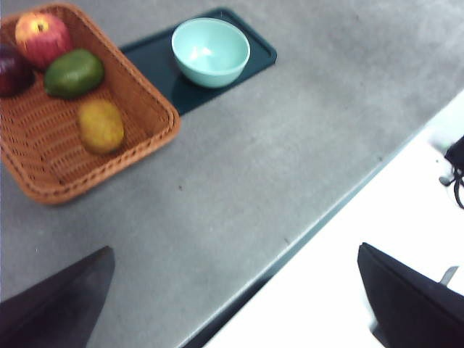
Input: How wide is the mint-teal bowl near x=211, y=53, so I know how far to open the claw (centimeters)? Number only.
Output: 12.3
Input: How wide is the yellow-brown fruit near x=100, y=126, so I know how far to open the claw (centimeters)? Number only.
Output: 5.1
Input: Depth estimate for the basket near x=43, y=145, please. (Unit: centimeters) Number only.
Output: 43.3
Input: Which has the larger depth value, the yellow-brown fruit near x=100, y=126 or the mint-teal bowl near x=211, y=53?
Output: mint-teal bowl
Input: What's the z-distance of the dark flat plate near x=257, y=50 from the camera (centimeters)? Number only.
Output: 60.4
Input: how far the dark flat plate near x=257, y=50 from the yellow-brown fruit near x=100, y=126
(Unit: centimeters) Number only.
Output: 33.0
